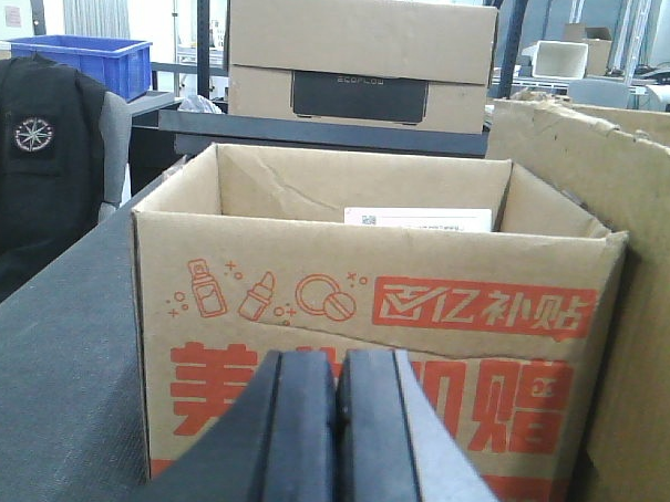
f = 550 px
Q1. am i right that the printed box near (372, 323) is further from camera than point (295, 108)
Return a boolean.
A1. false

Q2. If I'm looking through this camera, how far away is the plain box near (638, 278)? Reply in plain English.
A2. Close to 22.0cm.

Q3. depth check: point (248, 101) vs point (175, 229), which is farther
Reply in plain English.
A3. Point (248, 101), I'd say.

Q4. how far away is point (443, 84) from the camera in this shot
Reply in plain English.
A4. It's roughly 90.7cm from the lens.

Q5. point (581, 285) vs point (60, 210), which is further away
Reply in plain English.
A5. Point (60, 210) sits farther back.

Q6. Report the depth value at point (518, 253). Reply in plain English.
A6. The depth is 21.8cm.

